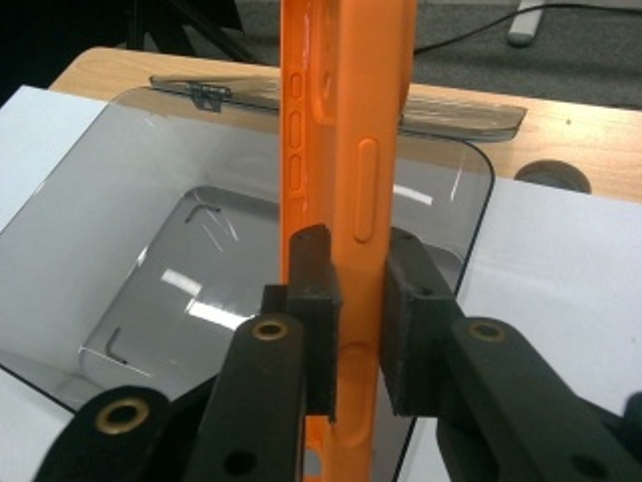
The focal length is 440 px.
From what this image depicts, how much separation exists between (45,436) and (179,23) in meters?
1.436

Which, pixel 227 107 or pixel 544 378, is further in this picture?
pixel 227 107

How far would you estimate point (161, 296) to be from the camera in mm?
304

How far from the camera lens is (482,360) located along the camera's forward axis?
2.49 inches

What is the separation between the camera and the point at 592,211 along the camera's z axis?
0.274 metres

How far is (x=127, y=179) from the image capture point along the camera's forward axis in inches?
11.93

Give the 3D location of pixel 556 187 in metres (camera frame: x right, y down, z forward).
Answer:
(0.165, -0.037, 0.309)

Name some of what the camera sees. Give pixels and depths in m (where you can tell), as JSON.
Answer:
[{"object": "orange phone case", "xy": [350, 151], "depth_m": 0.079}, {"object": "clear plastic box", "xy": [37, 292]}]

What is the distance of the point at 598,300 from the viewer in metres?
0.247

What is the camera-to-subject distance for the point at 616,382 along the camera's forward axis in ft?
0.736

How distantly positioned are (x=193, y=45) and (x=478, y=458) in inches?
66.13

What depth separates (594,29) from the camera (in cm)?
124.5

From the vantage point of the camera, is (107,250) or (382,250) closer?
(382,250)

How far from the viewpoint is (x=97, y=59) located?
0.509 meters

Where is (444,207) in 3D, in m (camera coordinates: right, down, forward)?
(0.083, -0.022, 0.295)

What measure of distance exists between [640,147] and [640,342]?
0.157 meters

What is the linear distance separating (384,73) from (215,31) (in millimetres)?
1520

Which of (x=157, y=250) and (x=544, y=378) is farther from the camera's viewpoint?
(x=157, y=250)
